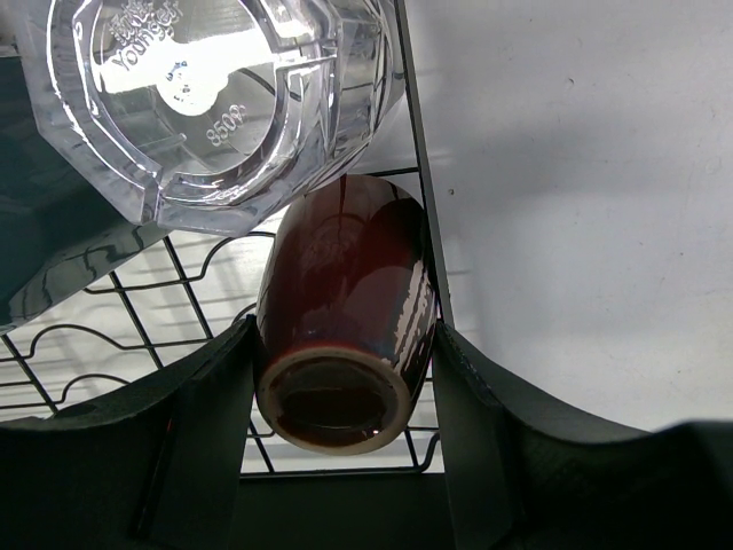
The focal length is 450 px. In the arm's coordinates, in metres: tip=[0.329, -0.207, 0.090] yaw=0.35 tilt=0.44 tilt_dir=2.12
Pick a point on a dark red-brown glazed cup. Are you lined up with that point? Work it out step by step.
Dark red-brown glazed cup: pixel (344, 287)
Spot straight below the gripper: (347, 331)
Error right in the picture ≈ 0.002 m
Error up in the picture ≈ 0.025 m
Picture right, in the arm's axes = (cos(yaw), sin(yaw)) = (cos(0.35), sin(0.35)) = (0.939, 0.343)
Picture up, in the arm's axes = (-sin(yaw), cos(yaw)) = (-0.343, 0.939)
Move = error right × picture right + error up × picture up = 0.002 × (0.939, 0.343) + 0.025 × (-0.343, 0.939) = (-0.007, 0.024) m
Target = tip + move = (0.329, -0.207) + (-0.007, 0.024) = (0.322, -0.183) m
Length of the move = √((-0.007)² + 0.024²) = 0.025 m
Lined up (within 0.02 m)? 0.025 ≥ 0.02, so no
